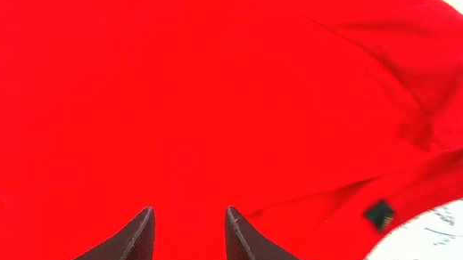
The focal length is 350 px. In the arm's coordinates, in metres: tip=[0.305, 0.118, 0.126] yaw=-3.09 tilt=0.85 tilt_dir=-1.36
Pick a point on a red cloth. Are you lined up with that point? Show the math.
Red cloth: pixel (295, 90)
Spot straight below the gripper: (218, 191)
Error right in the image ≈ 0.054 m
Error up in the image ≈ 0.070 m
Image right, in the arm's axes = (cos(yaw), sin(yaw)) = (cos(-3.09), sin(-3.09)) = (-0.999, -0.052)
Image up, in the arm's axes = (-sin(yaw), cos(yaw)) = (0.052, -0.999)
Move = error right × image right + error up × image up = 0.054 × (-0.999, -0.052) + 0.070 × (0.052, -0.999) = (-0.050, -0.073) m
Target = tip + move = (0.305, 0.118) + (-0.050, -0.073) = (0.255, 0.045) m
Length of the move = √((-0.050)² + (-0.073)²) = 0.088 m
Lined up (within 0.02 m)? 0.088 ≥ 0.02, so no
